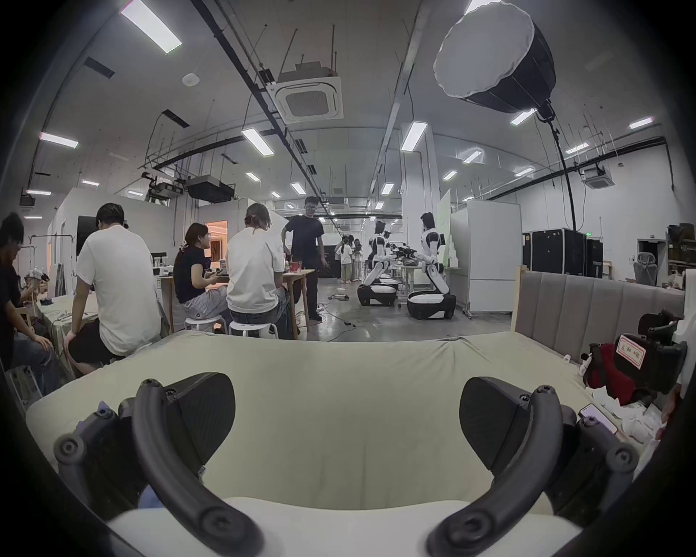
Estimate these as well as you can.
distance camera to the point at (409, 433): 0.39 m.
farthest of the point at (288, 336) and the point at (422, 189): The point at (422, 189).
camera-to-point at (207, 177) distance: 4.82 m.
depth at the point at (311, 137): 5.71 m.
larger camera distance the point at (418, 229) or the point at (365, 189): The point at (365, 189).
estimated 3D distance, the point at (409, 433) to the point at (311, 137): 7.44 m.
